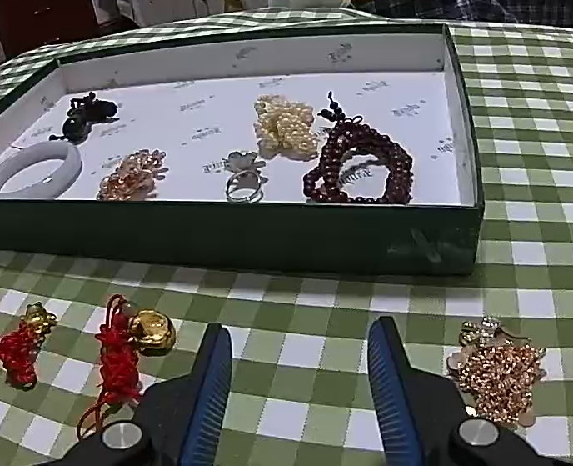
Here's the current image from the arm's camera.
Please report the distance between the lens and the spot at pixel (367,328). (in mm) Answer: The range from the camera to the spot at pixel (367,328) is 185mm.
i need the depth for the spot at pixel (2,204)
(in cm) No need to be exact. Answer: The spot at pixel (2,204) lies at roughly 22cm from the camera.
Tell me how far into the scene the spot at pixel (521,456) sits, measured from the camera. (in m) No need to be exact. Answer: The distance between the lens and the spot at pixel (521,456) is 0.07m.
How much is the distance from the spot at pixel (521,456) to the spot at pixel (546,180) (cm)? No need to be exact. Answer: Measured in 3D, the distance from the spot at pixel (521,456) to the spot at pixel (546,180) is 20cm.
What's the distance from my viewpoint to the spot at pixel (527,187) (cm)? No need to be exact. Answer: The spot at pixel (527,187) has a depth from the camera of 23cm.
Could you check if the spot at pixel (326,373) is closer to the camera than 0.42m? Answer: Yep.
